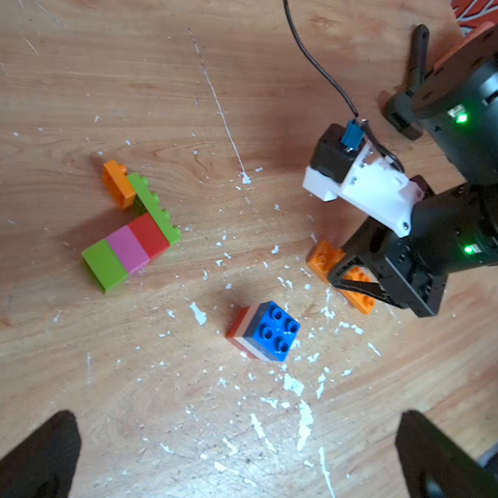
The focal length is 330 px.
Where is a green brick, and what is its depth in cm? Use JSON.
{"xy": [100, 256], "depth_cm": 23.9}
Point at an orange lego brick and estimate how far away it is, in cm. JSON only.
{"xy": [122, 192], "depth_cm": 25.8}
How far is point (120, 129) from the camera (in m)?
0.303
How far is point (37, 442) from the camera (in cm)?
8.2
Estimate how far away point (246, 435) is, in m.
0.280
